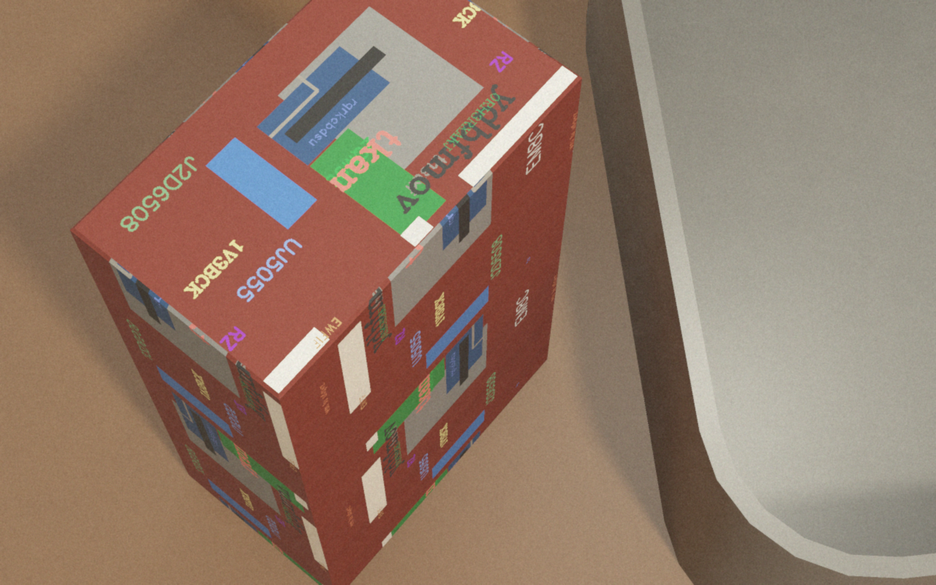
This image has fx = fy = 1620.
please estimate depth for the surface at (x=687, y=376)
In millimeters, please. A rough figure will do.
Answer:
415
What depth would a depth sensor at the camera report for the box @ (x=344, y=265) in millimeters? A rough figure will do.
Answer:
332
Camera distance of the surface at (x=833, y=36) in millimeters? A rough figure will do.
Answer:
544
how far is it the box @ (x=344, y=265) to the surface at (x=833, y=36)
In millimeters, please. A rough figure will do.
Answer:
271
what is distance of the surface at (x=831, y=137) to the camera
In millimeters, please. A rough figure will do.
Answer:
527
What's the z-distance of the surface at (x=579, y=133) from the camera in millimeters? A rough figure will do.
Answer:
531
